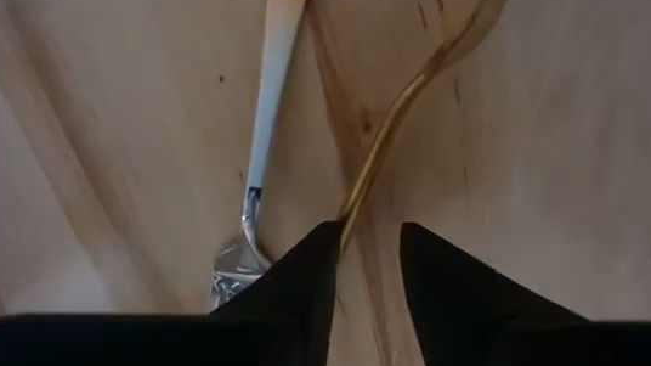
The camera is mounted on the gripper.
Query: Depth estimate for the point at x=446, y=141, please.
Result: About 0.106 m from the camera.
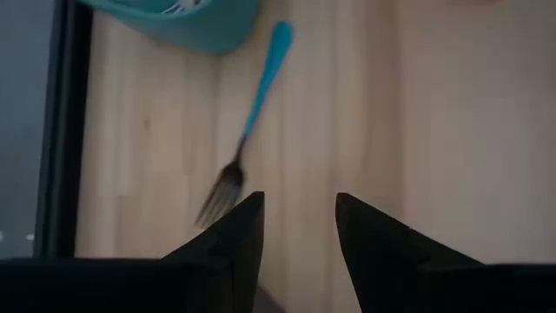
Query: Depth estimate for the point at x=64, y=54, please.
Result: About 0.244 m from the camera.
